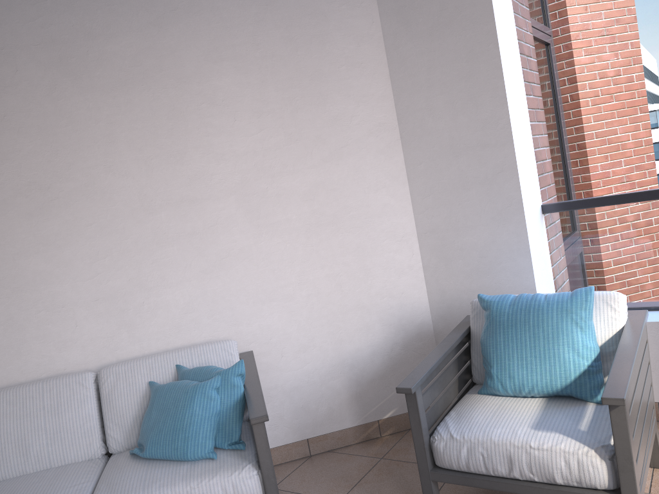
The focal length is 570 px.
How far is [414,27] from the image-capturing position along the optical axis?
9.56ft

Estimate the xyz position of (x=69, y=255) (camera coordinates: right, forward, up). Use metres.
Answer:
(-1.27, 2.79, -0.04)

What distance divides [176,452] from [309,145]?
1603mm

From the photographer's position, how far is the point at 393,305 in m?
3.12

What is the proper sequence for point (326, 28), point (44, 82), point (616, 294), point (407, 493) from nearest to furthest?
1. point (616, 294)
2. point (407, 493)
3. point (44, 82)
4. point (326, 28)

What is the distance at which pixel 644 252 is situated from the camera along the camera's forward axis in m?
2.83

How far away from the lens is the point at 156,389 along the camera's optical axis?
8.36ft

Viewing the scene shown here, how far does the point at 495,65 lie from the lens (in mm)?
2726

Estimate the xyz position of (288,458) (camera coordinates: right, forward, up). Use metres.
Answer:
(-0.22, 3.06, -1.13)

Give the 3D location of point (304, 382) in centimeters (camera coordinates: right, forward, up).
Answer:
(-14, 305, -72)

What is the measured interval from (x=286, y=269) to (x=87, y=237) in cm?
100

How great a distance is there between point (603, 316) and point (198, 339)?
74.7 inches

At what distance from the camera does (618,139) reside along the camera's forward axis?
5077mm

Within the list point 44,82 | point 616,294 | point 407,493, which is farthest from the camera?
point 44,82

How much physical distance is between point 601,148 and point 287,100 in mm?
3370

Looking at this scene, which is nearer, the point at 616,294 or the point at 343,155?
the point at 616,294

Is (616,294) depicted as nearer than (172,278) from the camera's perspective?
Yes

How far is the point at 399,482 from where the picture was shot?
8.68ft

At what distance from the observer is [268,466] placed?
7.24ft

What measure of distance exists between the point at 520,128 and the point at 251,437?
1.97m

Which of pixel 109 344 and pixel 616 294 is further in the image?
pixel 109 344

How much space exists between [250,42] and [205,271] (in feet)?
3.89

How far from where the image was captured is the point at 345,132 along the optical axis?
3009 mm
